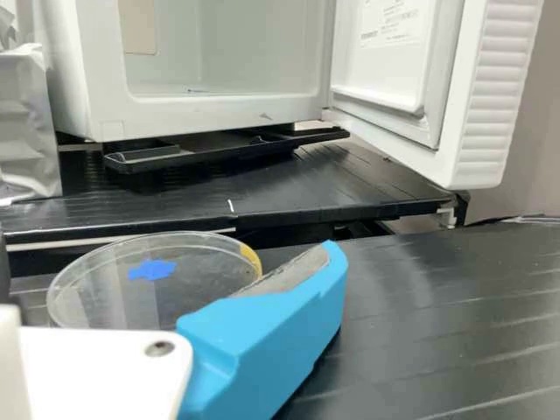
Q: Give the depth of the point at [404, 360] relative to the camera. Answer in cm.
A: Its depth is about 14.5 centimetres.
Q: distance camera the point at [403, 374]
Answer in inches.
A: Somewhere near 5.5 inches.
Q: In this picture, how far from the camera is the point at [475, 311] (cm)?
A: The point at [475, 311] sits about 17.4 centimetres away.
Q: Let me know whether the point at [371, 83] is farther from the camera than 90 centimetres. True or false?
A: false
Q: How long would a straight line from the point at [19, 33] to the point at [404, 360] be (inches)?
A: Approximately 17.0 inches.
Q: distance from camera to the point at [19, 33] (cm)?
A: Close to 36.5 centimetres.
